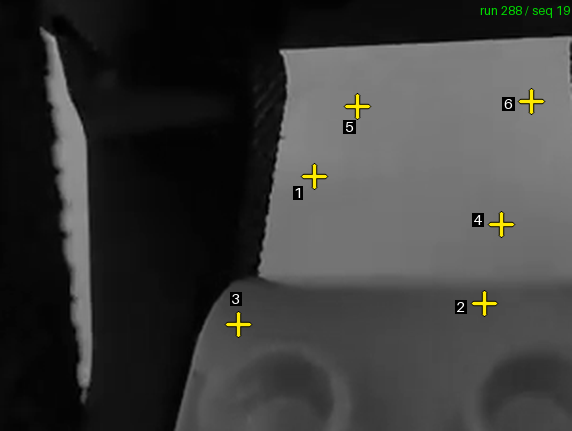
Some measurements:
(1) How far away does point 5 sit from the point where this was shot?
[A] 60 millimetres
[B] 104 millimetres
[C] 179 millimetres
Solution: [C]
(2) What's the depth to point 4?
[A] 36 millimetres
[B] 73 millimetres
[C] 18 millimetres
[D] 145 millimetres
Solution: [D]
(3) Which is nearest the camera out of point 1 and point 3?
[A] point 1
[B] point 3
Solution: [B]
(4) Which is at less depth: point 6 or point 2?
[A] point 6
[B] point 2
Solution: [B]
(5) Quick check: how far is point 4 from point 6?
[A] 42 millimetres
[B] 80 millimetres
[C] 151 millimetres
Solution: [A]
